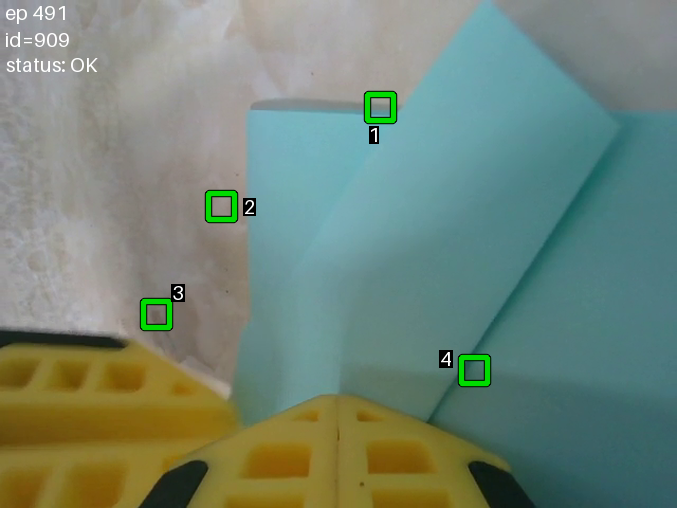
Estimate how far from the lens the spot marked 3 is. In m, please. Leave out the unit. 0.155
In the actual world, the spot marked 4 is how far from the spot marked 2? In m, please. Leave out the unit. 0.075
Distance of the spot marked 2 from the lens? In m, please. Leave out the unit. 0.111
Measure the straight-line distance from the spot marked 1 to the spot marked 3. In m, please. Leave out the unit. 0.122
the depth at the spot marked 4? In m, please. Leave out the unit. 0.068
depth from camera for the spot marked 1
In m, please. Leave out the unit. 0.071
